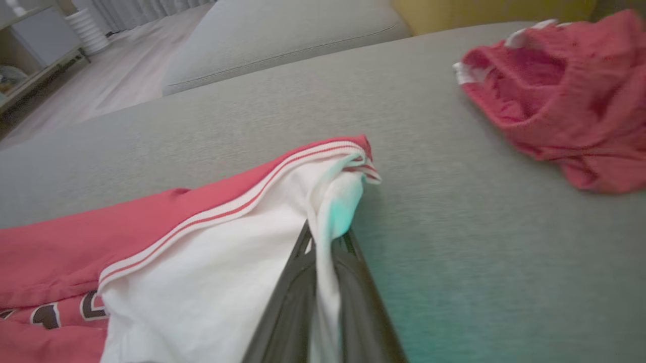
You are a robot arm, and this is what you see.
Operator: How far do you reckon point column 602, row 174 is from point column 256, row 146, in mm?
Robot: 235 mm.
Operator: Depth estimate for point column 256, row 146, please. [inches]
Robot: 9 in.
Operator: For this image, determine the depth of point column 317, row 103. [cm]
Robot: 24 cm.
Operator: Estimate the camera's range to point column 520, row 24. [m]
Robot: 0.33 m.
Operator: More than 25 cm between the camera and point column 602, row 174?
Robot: No.
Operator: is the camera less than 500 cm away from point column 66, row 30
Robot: Yes.
